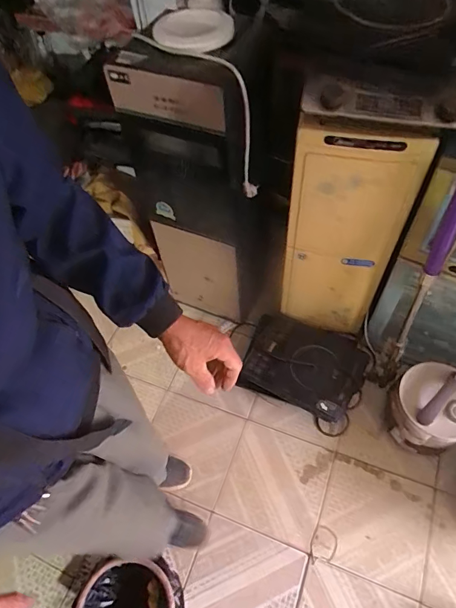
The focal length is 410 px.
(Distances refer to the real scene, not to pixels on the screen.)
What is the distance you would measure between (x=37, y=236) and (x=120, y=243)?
0.304 feet

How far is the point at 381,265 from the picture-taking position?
1.149 m

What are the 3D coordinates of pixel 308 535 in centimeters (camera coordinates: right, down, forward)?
(23.3, 67.5, 120.3)

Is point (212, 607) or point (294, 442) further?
point (294, 442)

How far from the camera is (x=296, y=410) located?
1382mm

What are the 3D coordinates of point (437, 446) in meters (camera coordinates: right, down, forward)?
(0.592, 0.403, 1.168)

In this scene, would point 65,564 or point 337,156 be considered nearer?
point 337,156

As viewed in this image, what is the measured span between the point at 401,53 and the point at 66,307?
2.378 feet

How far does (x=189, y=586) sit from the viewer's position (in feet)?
3.762

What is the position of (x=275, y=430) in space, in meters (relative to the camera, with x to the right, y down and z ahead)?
(0.156, 0.415, 1.361)

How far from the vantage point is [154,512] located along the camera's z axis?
2.343ft

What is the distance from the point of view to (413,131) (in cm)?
81.2

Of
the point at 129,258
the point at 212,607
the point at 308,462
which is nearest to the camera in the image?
the point at 129,258

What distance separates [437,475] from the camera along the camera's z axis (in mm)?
1252

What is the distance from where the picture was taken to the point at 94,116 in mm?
1489

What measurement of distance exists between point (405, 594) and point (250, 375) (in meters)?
0.728

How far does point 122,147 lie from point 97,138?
0.102m

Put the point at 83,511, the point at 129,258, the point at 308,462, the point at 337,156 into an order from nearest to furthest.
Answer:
the point at 129,258, the point at 83,511, the point at 337,156, the point at 308,462

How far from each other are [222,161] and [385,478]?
1.041 m

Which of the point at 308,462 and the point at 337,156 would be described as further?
the point at 308,462

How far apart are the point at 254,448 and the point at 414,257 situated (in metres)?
0.760

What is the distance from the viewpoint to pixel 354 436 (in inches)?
52.08

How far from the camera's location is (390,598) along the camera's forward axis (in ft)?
3.686
